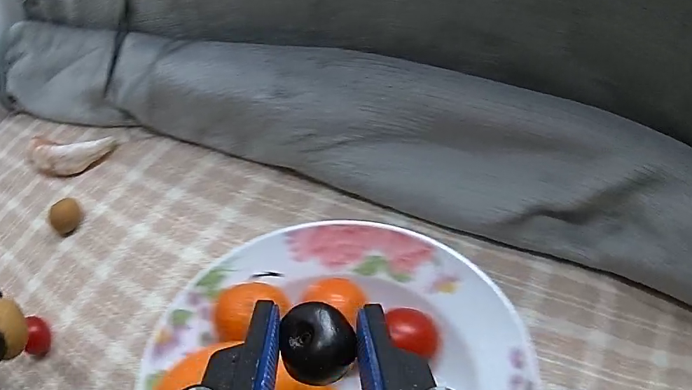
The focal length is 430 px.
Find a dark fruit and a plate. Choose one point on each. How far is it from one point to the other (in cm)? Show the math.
Dark fruit: at (317, 343), depth ≈ 11.4 cm
Plate: at (477, 297), depth ≈ 19.2 cm
Gap across the image ≈ 7.7 cm
Depth gap = 19.2 - 11.4 = 7.8 cm
Distance = √(gap across the image² + depth gap²) = √(7.7² + 7.8²) = 11.0 cm
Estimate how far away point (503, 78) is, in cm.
23.2
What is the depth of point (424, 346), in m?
0.181
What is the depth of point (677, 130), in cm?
18.4
